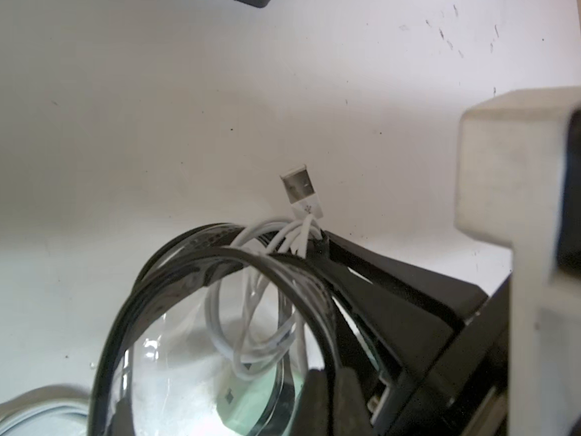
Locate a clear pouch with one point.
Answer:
(186,397)

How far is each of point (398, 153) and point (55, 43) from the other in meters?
0.228

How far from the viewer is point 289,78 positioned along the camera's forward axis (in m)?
0.229

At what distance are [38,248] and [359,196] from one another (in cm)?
18.9

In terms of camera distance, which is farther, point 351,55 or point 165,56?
point 351,55

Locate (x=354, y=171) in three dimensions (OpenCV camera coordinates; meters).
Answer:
(0.050, -0.033, 0.250)

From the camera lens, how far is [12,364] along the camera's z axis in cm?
17.0

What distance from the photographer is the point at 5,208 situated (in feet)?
0.555

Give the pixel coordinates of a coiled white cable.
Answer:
[263,303]

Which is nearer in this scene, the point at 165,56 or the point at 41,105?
the point at 41,105

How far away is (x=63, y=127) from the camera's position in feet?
0.584

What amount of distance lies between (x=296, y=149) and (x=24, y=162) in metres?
0.142

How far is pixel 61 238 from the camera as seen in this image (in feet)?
0.583

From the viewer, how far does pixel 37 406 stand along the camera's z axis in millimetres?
173

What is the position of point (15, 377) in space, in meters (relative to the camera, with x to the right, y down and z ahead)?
(-0.121, 0.066, 0.171)

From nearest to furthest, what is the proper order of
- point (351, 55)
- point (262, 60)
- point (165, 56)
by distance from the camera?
point (165, 56) < point (262, 60) < point (351, 55)

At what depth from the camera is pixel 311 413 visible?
7.8 centimetres

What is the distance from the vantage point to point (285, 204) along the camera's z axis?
0.226 meters

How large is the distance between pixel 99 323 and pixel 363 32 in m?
0.254
